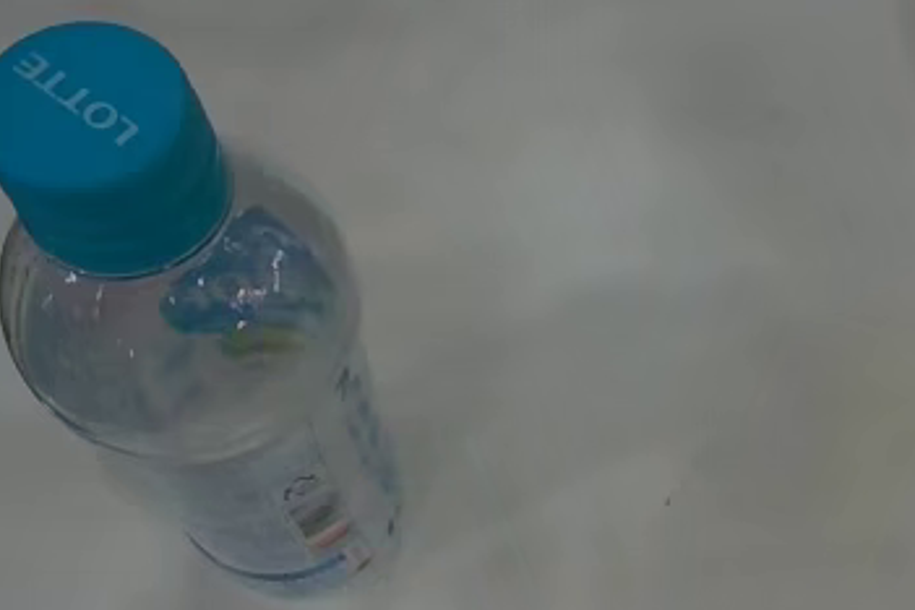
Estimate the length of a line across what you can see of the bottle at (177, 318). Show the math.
Actual size ≈ 5.9 cm
Opposite edges: (69, 423), (303, 197)
Size in pixels = √((303 - 69)² + (423 - 197)²) = 325 px
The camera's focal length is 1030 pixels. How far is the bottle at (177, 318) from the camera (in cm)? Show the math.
Depth = focal length × actual size / size in pixels = 1030 × 5.9 / 325 = 18.7 cm
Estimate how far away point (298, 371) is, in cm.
19.0
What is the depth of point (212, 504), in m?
0.221
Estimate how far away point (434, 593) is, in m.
0.327
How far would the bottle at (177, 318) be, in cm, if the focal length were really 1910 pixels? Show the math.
Depth = focal length × actual size / size in pixels = 1910 × 5.9 / 325 = 34.7 cm
